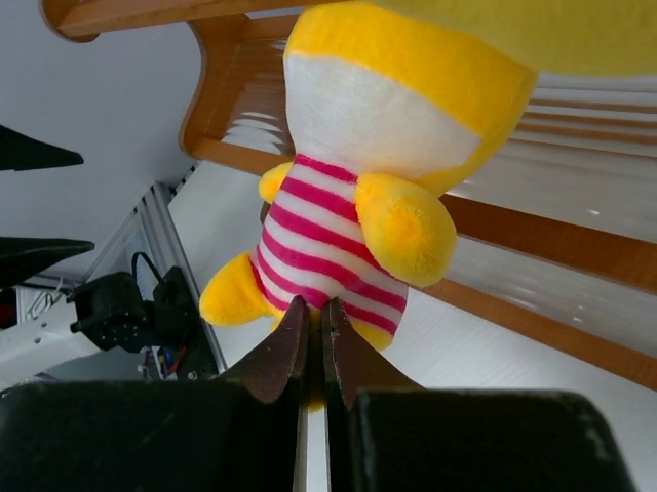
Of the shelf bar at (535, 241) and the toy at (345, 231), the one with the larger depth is the shelf bar.
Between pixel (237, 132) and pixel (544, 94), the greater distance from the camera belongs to pixel (237, 132).
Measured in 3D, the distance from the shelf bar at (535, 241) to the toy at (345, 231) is 0.112 m.
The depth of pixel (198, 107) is 0.397 m.
